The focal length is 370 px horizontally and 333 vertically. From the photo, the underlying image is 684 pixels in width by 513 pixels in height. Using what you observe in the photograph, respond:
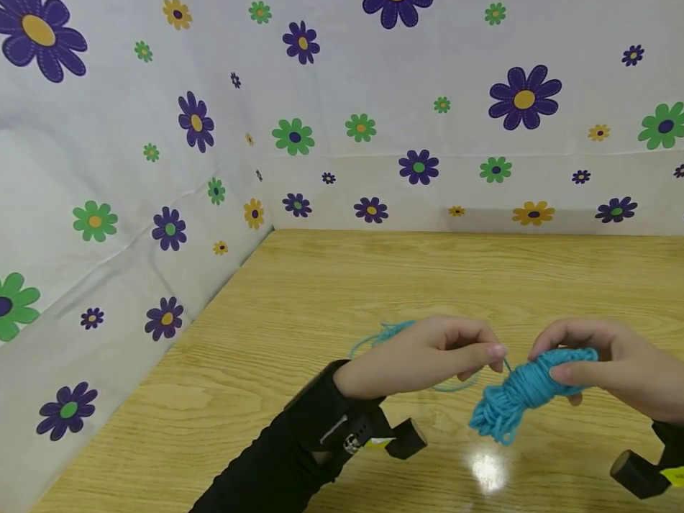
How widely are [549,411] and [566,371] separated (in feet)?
0.64

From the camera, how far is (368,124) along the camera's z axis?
23.78 inches

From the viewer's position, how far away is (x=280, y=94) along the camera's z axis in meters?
0.62

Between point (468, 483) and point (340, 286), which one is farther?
point (340, 286)

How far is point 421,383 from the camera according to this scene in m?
0.26

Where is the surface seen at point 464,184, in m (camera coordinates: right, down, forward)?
(0.212, -0.140, 0.611)

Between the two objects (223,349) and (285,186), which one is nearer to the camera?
(223,349)

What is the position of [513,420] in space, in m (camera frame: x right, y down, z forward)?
(0.122, 0.130, 0.245)

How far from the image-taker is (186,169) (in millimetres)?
617

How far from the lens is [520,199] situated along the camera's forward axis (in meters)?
0.59

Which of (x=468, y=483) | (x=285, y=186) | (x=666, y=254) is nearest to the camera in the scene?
(x=468, y=483)

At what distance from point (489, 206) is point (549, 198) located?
0.332 feet

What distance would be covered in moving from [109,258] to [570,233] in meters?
0.70

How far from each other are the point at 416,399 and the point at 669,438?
249 millimetres

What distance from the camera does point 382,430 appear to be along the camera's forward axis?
283 mm

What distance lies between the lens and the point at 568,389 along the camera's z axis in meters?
0.24

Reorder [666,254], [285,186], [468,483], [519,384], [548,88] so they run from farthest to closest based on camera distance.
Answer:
[285,186] → [666,254] → [548,88] → [468,483] → [519,384]

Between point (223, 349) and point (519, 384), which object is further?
point (223, 349)

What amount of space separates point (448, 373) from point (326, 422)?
0.322 feet

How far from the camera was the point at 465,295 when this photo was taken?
55.2cm

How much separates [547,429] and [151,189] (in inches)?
23.57

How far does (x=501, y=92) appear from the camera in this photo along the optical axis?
49.8 cm

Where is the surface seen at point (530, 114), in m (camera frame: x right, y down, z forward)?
(0.278, -0.234, 0.504)
